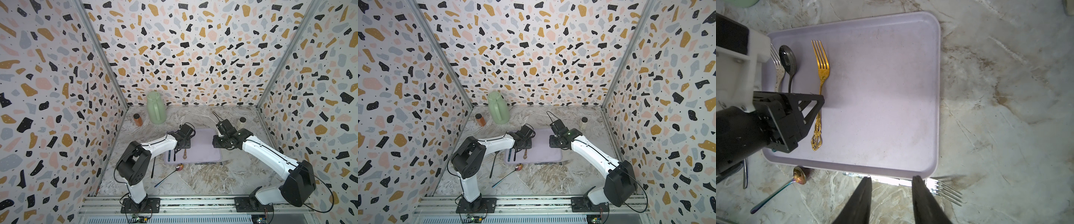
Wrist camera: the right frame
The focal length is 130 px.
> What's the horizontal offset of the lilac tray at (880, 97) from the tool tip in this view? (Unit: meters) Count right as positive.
-0.024
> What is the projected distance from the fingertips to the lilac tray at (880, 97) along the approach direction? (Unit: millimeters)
162
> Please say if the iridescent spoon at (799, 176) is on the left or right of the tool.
left
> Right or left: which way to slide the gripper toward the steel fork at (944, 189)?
right
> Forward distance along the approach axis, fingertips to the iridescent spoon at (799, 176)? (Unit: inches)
4.6
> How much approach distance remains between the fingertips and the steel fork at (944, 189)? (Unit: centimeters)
7.8
